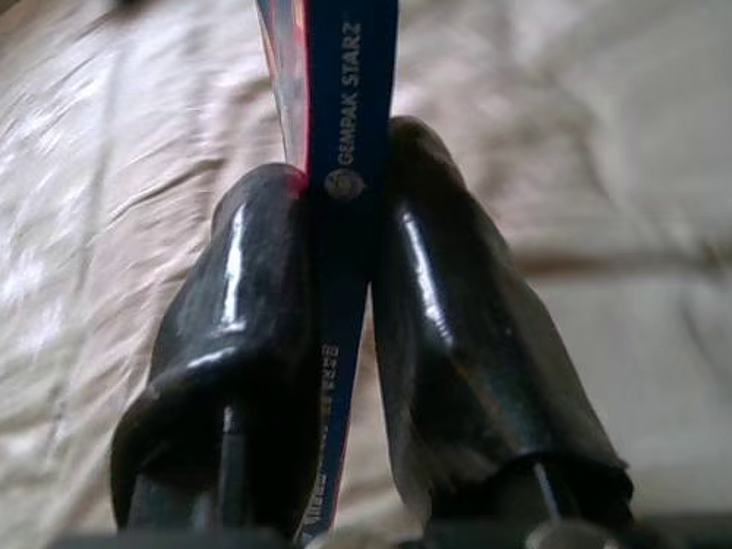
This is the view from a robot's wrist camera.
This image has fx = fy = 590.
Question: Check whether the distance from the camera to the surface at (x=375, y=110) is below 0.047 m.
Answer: no

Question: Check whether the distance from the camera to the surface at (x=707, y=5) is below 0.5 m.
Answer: yes

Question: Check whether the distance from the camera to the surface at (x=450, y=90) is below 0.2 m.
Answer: no

